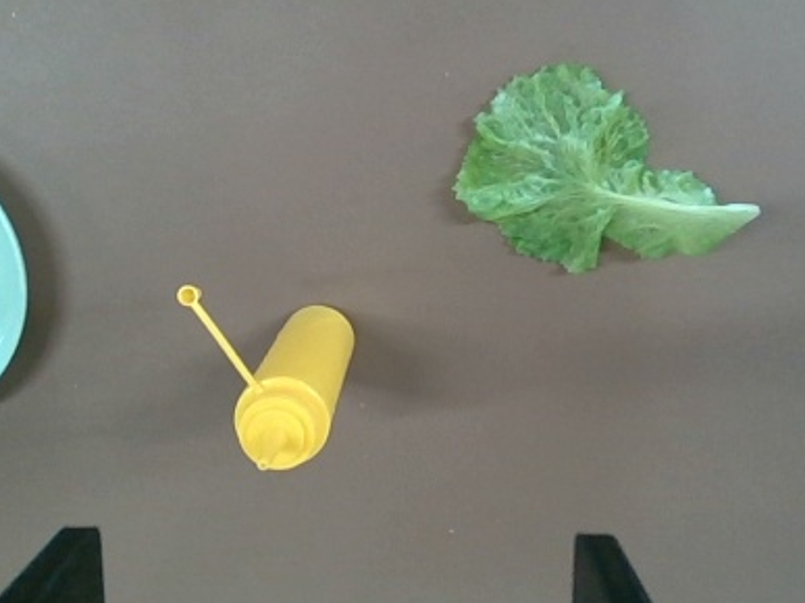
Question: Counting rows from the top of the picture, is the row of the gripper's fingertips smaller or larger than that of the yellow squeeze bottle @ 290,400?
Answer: larger

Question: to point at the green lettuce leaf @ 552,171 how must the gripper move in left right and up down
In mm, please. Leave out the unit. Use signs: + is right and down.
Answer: (107, -75)

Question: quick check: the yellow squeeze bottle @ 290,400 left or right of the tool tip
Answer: left

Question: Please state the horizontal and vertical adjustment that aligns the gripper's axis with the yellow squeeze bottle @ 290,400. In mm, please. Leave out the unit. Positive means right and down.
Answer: (-39, 34)

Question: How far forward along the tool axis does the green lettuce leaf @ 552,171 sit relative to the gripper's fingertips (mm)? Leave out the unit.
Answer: 335

